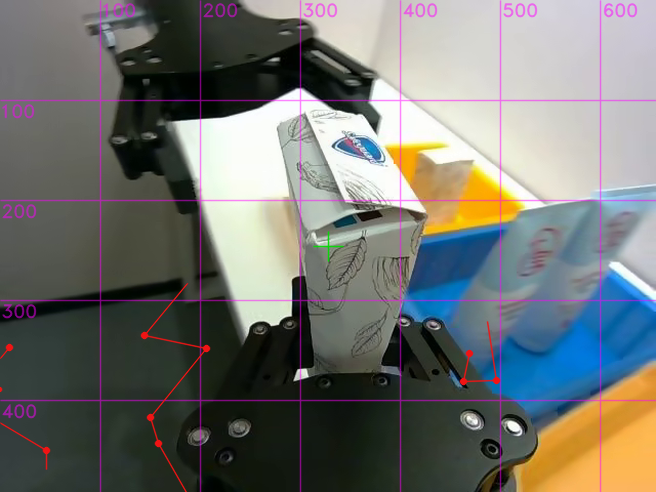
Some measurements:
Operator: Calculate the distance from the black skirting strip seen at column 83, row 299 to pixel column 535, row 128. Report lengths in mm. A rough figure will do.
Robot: Around 1223 mm, point to point.
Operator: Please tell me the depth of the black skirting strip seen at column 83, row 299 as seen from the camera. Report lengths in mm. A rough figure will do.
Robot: Close to 1169 mm.
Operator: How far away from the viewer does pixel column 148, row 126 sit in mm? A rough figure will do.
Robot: It's 159 mm away.
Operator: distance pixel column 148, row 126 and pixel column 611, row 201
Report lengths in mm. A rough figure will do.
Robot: 294 mm or so.
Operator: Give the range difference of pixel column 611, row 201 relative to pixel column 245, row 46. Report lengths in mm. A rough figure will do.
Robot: Pixel column 611, row 201 sits 95 mm further back.
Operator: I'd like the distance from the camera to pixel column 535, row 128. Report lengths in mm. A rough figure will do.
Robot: 603 mm or so.
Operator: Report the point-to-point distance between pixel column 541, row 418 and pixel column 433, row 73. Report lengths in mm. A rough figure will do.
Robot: roughly 662 mm
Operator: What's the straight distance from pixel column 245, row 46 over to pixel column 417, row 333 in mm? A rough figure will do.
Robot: Best guess: 146 mm.
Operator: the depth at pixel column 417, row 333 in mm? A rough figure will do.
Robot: The camera is 147 mm from pixel column 417, row 333.
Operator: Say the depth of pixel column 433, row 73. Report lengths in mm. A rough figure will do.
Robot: About 775 mm from the camera.
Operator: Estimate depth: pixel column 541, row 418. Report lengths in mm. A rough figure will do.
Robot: Maybe 305 mm.
